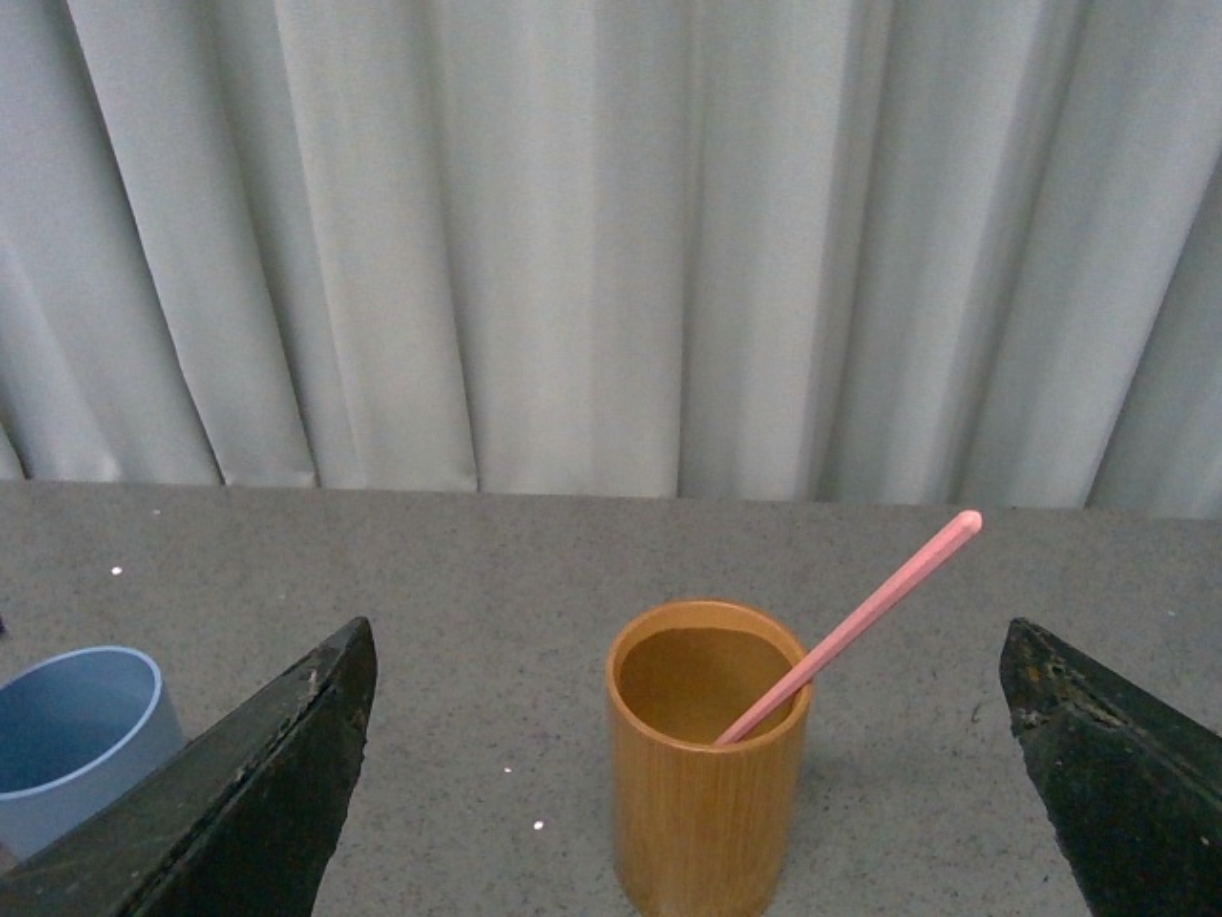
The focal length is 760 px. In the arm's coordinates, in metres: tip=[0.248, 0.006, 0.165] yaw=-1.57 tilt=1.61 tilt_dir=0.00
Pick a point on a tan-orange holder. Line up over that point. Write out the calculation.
Tan-orange holder: at (703, 765)
Going straight down, the gripper lands: below the picture
Offset right in the picture ≈ 0.020 m
Offset up in the picture ≈ 0.117 m
Picture right, in the arm's axes = (cos(yaw), sin(yaw)) = (cos(-1.57), sin(-1.57)) = (0.001, -1.000)
Picture up, in the arm's axes = (-sin(yaw), cos(yaw)) = (1.000, 0.001)
Move = offset right × picture right + offset up × picture up = 0.020 × (0.001, -1.000) + 0.117 × (1.000, 0.001) = (0.117, -0.020) m
Target = tip + move = (0.248, 0.006) + (0.117, -0.020) = (0.365, -0.014) m
Length of the move = √(0.117² + (-0.020)²) = 0.119 m
Lined up already (within 0.02 m)? 0.119 ≥ 0.02, so no
